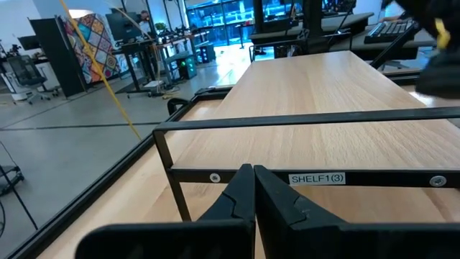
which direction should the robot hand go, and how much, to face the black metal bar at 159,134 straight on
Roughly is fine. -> Relative to where the gripper currently aims, the black metal bar at 159,134 lies 60 millimetres left and 0 millimetres up.
